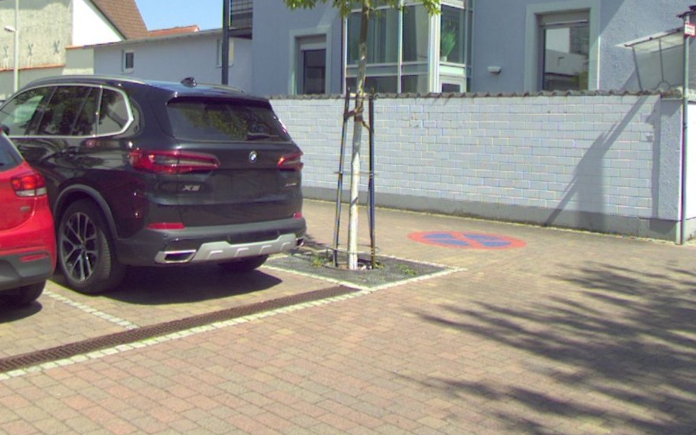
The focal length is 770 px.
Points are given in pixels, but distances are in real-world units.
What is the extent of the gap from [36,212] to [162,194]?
951 millimetres

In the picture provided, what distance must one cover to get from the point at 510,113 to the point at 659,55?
3070 millimetres

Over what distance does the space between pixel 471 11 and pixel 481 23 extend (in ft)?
0.97

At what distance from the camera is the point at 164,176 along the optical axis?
18.4 feet

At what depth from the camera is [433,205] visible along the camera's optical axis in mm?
13245

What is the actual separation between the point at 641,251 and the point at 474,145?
354cm

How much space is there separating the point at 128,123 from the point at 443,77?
9831 mm

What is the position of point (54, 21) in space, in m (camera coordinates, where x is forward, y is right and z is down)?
(39.10, -15.84, -10.15)

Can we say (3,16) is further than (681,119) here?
Yes

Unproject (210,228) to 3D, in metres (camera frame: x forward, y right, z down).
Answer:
(5.84, -1.06, 0.09)

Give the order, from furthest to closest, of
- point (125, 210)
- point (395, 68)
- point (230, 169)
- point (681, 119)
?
point (395, 68) > point (681, 119) > point (230, 169) > point (125, 210)

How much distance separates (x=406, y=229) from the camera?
10662 millimetres

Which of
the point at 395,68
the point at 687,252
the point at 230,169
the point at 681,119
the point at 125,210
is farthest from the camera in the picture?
the point at 395,68

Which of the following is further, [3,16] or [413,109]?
[3,16]

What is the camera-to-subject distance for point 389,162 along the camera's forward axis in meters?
13.7

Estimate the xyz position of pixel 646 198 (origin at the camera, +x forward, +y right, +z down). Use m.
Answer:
(11.35, 3.99, -0.29)

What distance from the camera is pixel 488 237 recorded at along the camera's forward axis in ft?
34.2

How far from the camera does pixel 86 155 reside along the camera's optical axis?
6137mm

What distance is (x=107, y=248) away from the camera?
19.3 feet

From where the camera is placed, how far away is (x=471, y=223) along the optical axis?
1175 centimetres

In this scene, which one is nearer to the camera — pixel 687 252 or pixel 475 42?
pixel 687 252

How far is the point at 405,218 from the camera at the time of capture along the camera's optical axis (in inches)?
466

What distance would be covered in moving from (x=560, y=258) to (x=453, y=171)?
4220mm
